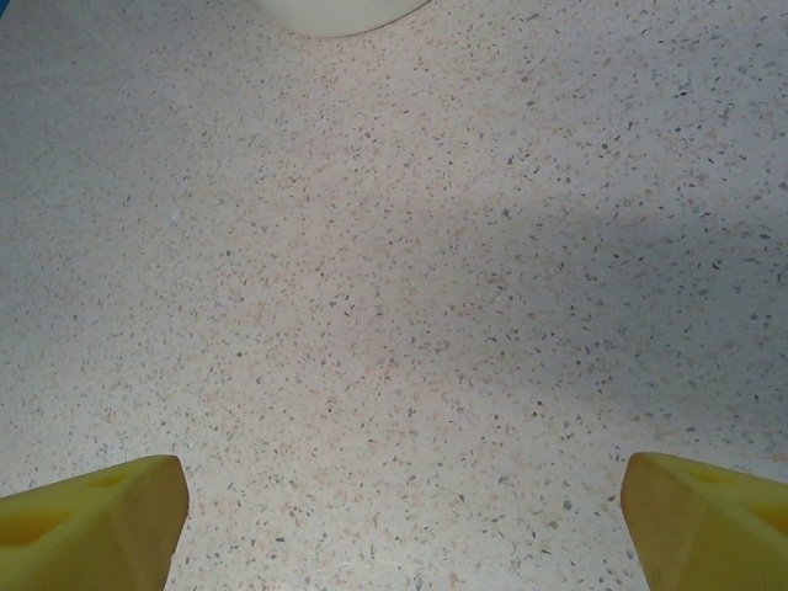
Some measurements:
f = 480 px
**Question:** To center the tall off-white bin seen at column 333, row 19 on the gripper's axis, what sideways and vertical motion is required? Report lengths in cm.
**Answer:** Left: 5 cm; up: 10 cm.

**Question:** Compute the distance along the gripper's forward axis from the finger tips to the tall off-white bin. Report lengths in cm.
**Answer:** 31 cm.

